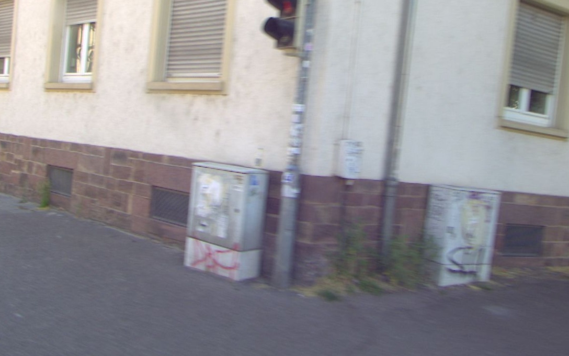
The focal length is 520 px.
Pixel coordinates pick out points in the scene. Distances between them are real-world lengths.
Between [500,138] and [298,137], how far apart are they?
2992mm

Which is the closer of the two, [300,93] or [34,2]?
[300,93]

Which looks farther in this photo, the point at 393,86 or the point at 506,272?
the point at 506,272

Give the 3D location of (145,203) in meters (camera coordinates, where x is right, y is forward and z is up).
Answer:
(-1.79, 6.63, -0.32)

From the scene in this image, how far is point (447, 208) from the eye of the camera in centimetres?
570

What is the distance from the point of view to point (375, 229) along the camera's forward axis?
548 centimetres

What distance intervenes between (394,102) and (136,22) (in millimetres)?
3689

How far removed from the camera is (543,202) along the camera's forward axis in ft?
22.9

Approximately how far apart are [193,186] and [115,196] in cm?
162

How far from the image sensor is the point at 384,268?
541 centimetres

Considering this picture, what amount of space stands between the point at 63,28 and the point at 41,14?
1.88ft

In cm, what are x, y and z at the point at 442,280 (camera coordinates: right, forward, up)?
(172, 567, -107)

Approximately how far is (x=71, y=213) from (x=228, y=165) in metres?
3.27

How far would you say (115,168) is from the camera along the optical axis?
7.05 m

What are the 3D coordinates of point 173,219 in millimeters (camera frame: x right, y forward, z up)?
(-1367, 6361, -490)

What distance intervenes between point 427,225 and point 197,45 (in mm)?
3458

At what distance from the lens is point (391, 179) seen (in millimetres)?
5456

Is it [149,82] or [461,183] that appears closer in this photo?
[461,183]

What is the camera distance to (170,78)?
6.64 metres

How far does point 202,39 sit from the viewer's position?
20.7ft

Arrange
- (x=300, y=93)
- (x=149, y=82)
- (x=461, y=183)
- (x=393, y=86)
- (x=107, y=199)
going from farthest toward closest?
(x=107, y=199)
(x=149, y=82)
(x=461, y=183)
(x=393, y=86)
(x=300, y=93)

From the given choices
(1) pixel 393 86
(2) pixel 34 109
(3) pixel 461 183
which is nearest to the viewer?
(1) pixel 393 86

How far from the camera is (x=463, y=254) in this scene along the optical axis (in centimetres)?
577
